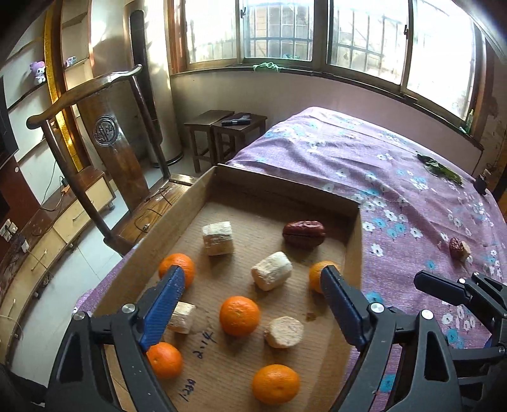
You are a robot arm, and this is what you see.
(1) If this photo were converted to a disparity image with closer points shown lighter, which would be darker, the wrinkled dark red date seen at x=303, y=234 or the orange seen at x=240, y=313?
Solution: the wrinkled dark red date
(2) Which side of the photo, bottom or top, should a crop start from so that the orange seen at x=240, y=313 disappears before the wrinkled dark red date?
Solution: bottom
